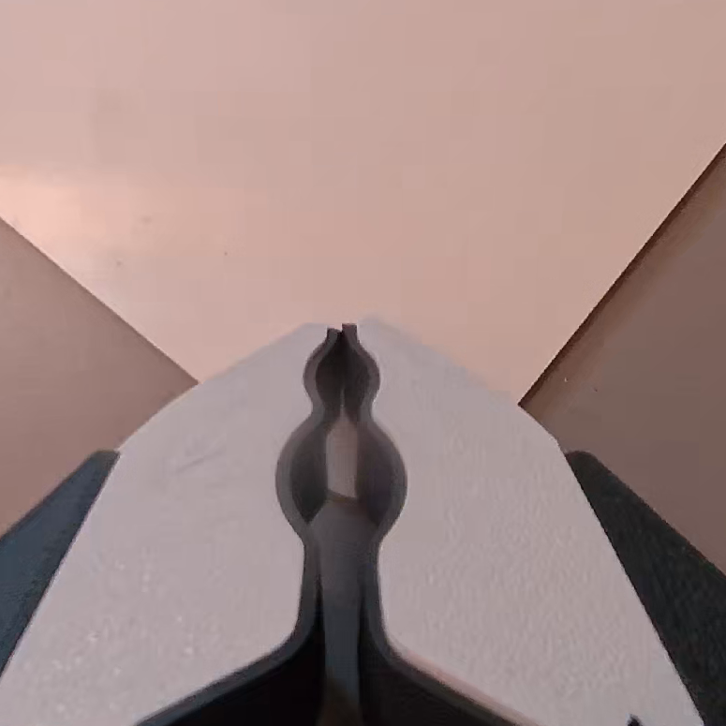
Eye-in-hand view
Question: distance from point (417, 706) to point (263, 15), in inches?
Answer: Roughly 5.5 in.

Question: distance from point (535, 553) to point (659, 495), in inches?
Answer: Roughly 2.9 in.

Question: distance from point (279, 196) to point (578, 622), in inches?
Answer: Roughly 4.2 in.

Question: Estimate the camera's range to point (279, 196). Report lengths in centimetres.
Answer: Roughly 15.4 cm.

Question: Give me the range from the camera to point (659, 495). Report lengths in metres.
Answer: Roughly 0.144 m.

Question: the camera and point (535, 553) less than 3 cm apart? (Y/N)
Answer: N.

